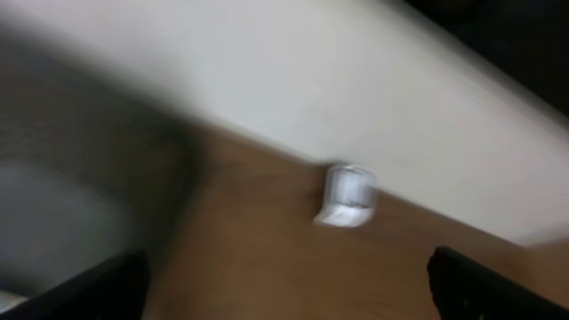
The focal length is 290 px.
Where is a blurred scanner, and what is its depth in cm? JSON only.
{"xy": [346, 196], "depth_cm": 63.6}
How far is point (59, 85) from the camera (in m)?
0.50
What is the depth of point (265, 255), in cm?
55.7
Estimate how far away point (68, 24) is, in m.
0.48
